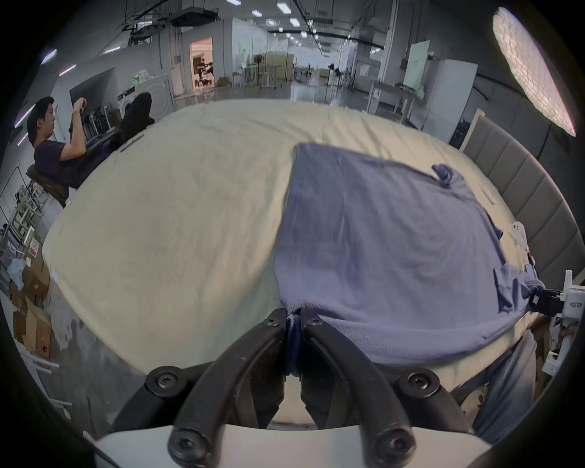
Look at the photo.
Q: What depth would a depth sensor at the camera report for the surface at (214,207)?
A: 25.4 centimetres
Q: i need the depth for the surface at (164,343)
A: 13.5 centimetres
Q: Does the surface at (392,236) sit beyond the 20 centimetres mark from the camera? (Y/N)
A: Y
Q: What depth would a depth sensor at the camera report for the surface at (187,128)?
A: 48.6 centimetres
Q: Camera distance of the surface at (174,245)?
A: 20.8 centimetres
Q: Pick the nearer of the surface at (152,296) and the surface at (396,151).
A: the surface at (152,296)
